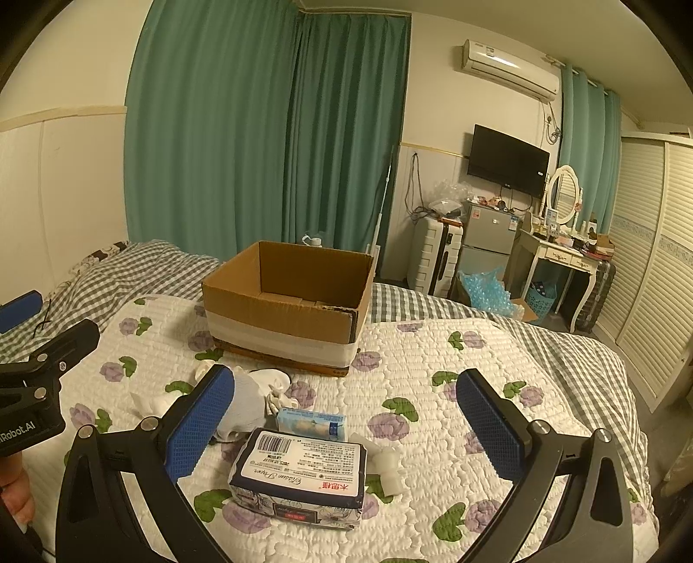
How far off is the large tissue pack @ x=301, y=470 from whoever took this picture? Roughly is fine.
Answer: I'd say 19 cm.
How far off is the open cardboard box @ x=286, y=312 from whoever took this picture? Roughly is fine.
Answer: I'd say 31 cm.
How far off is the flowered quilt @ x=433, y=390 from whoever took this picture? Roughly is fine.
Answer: I'd say 33 cm.
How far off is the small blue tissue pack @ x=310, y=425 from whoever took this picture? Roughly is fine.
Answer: I'd say 24 cm.
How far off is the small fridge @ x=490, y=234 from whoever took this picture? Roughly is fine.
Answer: I'd say 162 cm.
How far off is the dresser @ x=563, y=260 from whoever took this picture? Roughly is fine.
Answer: I'd say 151 cm.
